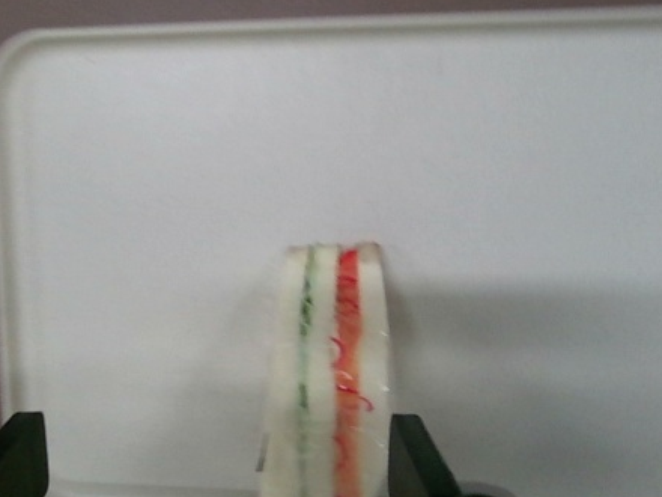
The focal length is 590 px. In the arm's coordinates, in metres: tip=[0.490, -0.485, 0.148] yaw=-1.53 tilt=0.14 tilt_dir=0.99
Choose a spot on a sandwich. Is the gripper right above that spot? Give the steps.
Sandwich: pixel (330, 410)
Where the gripper would land: (274, 311)
Gap right in the image ≈ 0.030 m
Gap up in the image ≈ -0.027 m
Image right, in the arm's axes = (cos(yaw), sin(yaw)) = (cos(-1.53), sin(-1.53)) = (0.041, -0.999)
Image up, in the arm's axes = (-sin(yaw), cos(yaw)) = (0.999, 0.041)
Move = gap right · image right + gap up · image up = 0.030 · (0.041, -0.999) + (-0.027) · (0.999, 0.041) = (-0.026, -0.031) m
Goal = tip + move = (0.490, -0.485) + (-0.026, -0.031) = (0.464, -0.516) m
Distance to move = √((-0.026)² + (-0.031)²) = 0.040 m
Lined up (within 0.02 m)? 0.040 ≥ 0.02, so no
